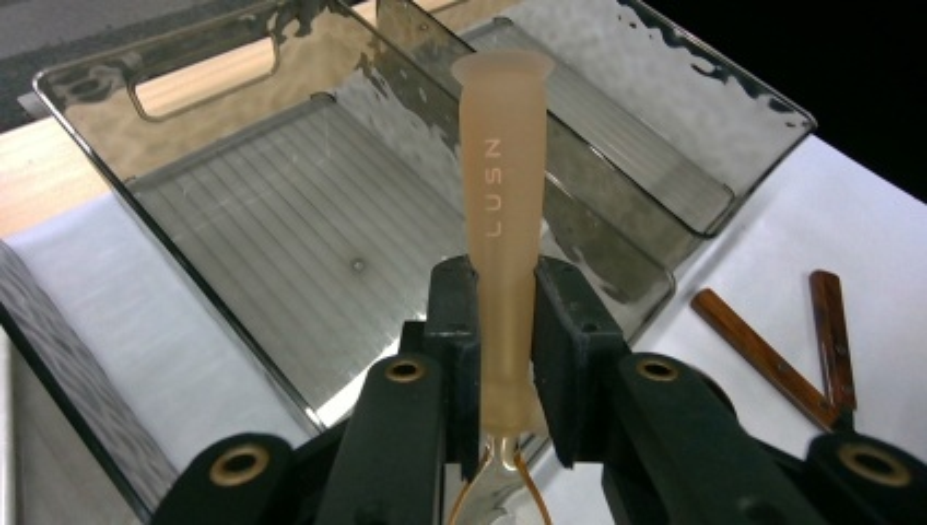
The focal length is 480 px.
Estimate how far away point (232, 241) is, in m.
0.26
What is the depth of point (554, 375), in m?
0.08
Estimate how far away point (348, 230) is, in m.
0.28
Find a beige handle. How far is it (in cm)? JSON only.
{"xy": [499, 77], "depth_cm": 7.9}
